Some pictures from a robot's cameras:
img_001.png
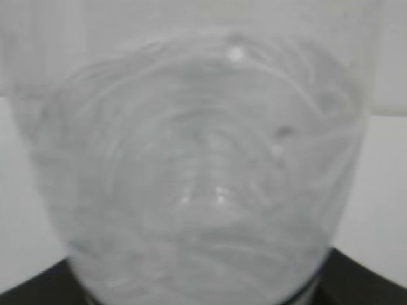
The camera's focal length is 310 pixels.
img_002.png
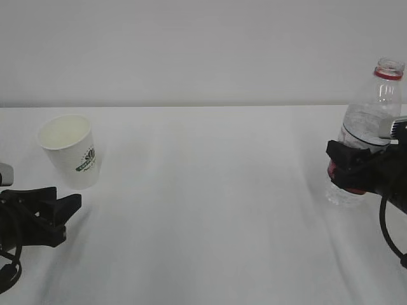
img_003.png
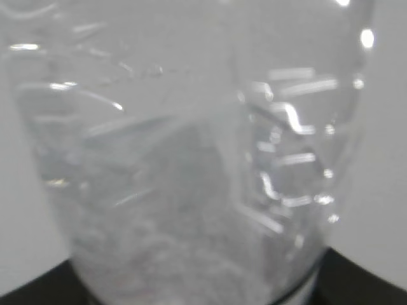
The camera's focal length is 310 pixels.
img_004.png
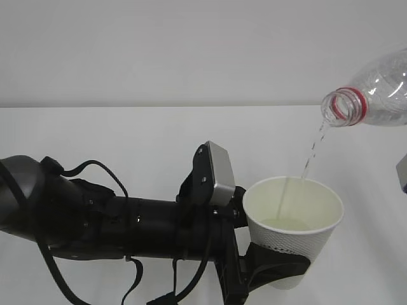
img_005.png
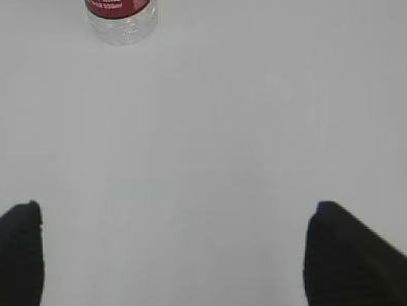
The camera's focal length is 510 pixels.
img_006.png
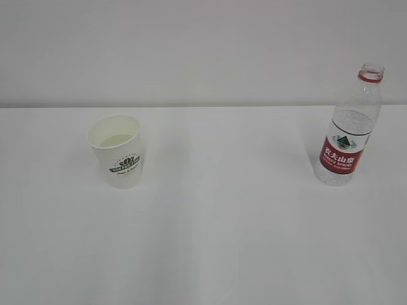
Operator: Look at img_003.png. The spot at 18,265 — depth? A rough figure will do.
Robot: That's 32 cm.
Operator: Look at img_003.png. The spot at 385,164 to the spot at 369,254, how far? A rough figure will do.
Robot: Looks like 7 cm.
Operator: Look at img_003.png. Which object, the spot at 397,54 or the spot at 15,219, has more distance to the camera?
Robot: It would be the spot at 15,219.
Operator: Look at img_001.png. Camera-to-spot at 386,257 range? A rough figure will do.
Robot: It's about 21 cm away.
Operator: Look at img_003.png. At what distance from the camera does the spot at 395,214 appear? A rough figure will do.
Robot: 23 cm from the camera.
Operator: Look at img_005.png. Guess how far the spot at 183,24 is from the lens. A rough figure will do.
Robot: I'd say 44 cm.
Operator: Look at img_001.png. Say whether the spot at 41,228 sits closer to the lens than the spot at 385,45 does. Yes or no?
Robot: Yes
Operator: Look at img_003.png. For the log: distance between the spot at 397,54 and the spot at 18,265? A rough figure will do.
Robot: Roughly 40 cm.
